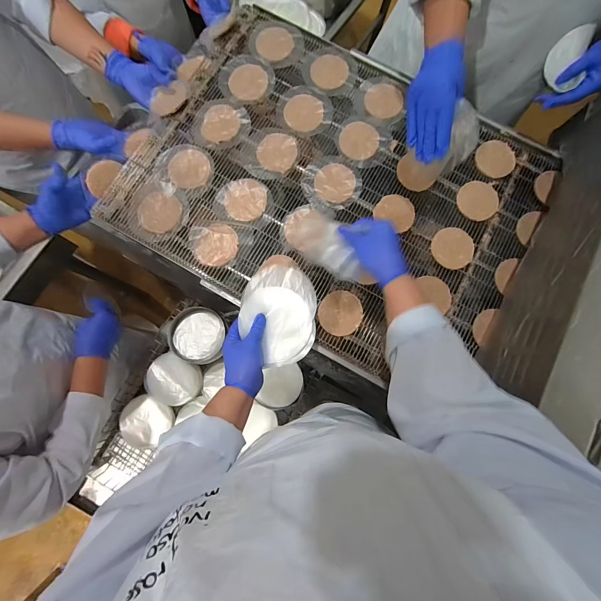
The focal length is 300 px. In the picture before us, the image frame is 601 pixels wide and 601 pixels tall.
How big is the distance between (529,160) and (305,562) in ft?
2.75

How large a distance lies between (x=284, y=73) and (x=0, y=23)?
0.58 metres

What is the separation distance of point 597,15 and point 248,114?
67.0 centimetres

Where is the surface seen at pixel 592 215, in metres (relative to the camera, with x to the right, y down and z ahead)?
(0.435, -0.127, 0.448)

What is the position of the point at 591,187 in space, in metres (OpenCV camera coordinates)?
(0.466, -0.181, 0.481)

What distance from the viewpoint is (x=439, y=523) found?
181 mm

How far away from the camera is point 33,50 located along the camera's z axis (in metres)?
0.70

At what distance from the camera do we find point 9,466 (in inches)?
17.90

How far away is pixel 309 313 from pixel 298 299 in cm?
2.9

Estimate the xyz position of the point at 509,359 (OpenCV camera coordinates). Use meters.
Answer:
(0.314, 0.089, 0.452)

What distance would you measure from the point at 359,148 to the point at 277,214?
233 mm

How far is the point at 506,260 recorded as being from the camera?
0.60m

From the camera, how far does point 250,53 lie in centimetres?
67.2

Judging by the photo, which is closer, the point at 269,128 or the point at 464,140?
the point at 464,140

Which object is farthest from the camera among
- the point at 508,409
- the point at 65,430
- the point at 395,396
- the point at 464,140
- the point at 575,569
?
the point at 65,430

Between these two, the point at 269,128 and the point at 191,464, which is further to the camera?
the point at 269,128

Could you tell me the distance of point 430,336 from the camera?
40.0 cm

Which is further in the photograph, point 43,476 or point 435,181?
point 435,181

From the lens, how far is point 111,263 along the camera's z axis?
5.829ft

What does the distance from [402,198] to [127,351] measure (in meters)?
0.82

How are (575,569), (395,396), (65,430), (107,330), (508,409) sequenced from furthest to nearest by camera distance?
(107,330), (65,430), (395,396), (508,409), (575,569)

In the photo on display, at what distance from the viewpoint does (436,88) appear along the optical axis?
458 mm

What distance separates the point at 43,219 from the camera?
0.60m
